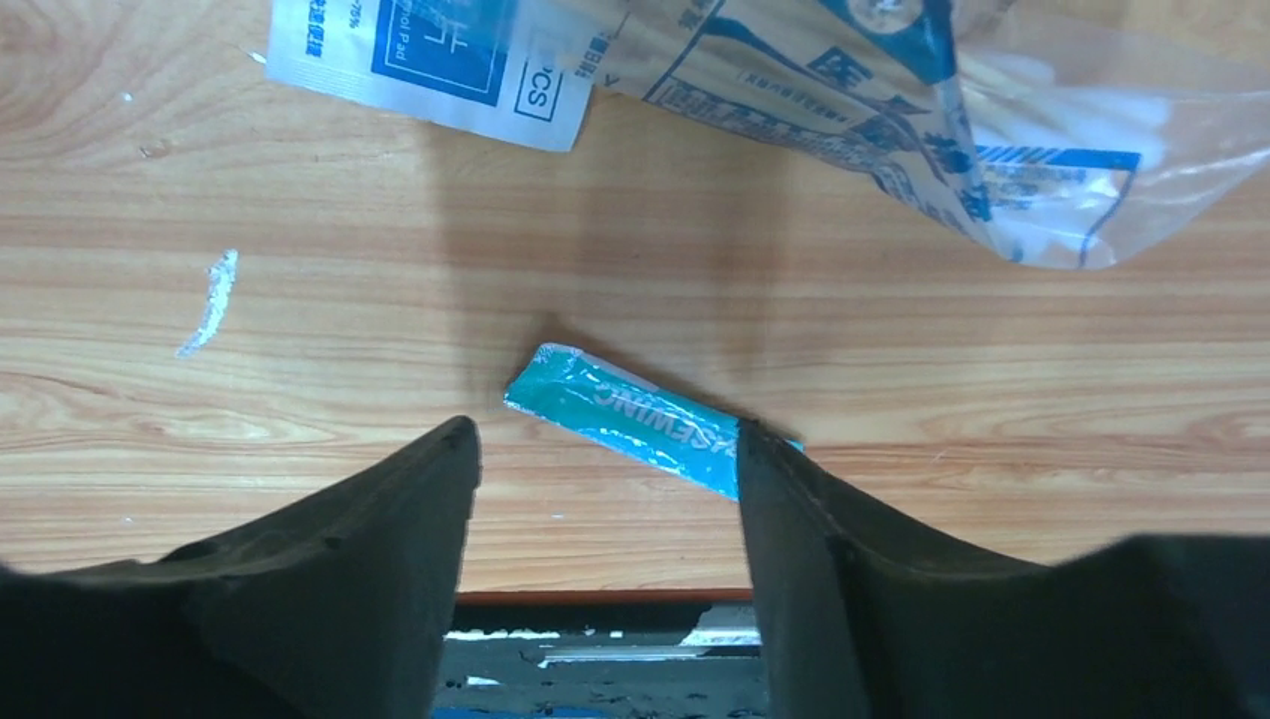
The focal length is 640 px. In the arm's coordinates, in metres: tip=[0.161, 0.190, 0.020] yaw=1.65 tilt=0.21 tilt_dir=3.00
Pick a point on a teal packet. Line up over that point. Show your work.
Teal packet: at (580, 393)
Where the gripper would land: (603, 429)
Offset right in the picture ≈ -0.004 m
Offset up in the picture ≈ 0.009 m
Picture right, in the arm's axes = (cos(yaw), sin(yaw)) = (cos(1.65), sin(1.65)) = (-0.079, 0.997)
Picture up, in the arm's axes = (-sin(yaw), cos(yaw)) = (-0.997, -0.079)
Move = offset right * picture right + offset up * picture up = -0.004 * (-0.079, 0.997) + 0.009 * (-0.997, -0.079) = (-0.009, -0.005) m
New position = tip + move = (0.161, 0.190) + (-0.009, -0.005) = (0.152, 0.185) m
Length of the move = sqrt((-0.009)^2 + (-0.005)^2) = 0.010 m
Lined up before the move (within 0.02 m)? 0.010 < 0.02, so yes
